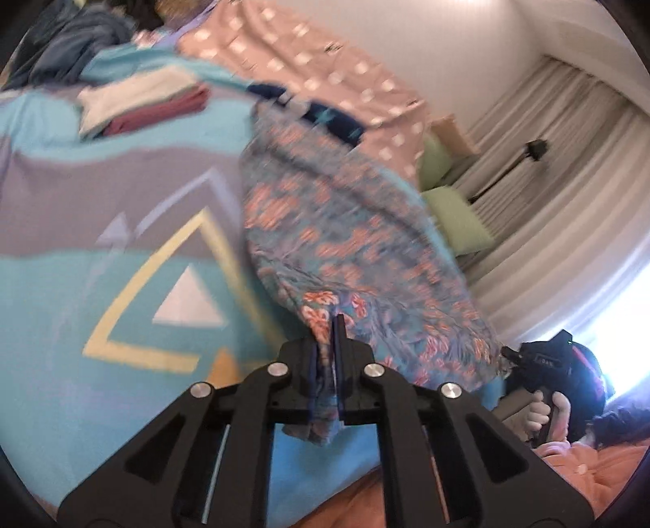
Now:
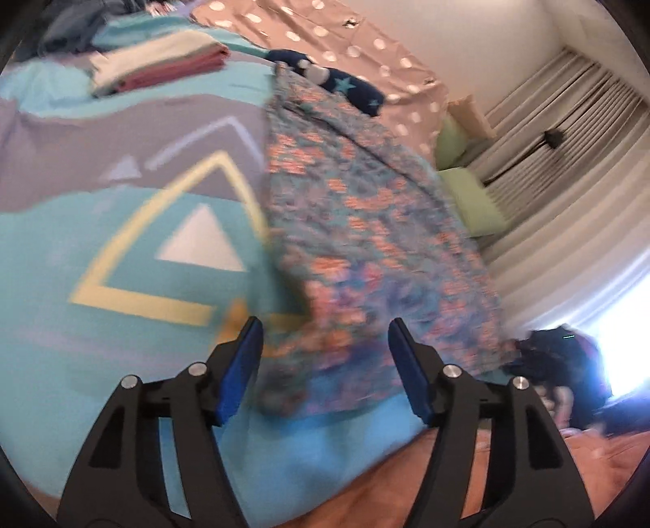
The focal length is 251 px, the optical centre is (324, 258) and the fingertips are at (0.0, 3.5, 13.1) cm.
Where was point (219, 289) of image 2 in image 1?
[203, 339]
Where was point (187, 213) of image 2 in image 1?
[174, 274]
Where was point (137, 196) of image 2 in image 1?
[129, 256]
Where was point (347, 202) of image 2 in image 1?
[319, 251]
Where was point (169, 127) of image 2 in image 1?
[154, 184]
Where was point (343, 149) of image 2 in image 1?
[317, 194]
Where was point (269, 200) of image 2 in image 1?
[251, 248]
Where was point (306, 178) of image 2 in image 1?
[279, 232]
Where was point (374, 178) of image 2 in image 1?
[348, 221]
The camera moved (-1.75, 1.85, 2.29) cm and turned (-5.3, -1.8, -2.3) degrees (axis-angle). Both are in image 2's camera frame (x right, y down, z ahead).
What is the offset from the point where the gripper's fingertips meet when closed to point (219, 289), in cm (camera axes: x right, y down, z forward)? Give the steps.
In image 1: (203, 339)
Lens distortion: too large to triangulate
Depth by eye ≈ 11.2 cm
Right of the camera ≈ -5.0 cm
Down from the camera ≈ 1.5 cm
Offset = (right, down, depth) - fingertips = (-5.0, 1.5, 11.2) - (0.0, 3.5, 13.1) = (-5.0, -2.0, -1.9) cm
Between the fingers? no
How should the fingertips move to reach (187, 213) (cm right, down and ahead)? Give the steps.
In image 1: (174, 274)
Lens distortion: too large to triangulate
Depth by eye ≈ 12.4 cm
Right of the camera ≈ -7.7 cm
Down from the camera ≈ -2.5 cm
Offset = (right, down, depth) - fingertips = (-7.7, -2.5, 12.4) - (0.0, 3.5, 13.1) = (-7.7, -6.0, -0.7) cm
Between the fingers? no
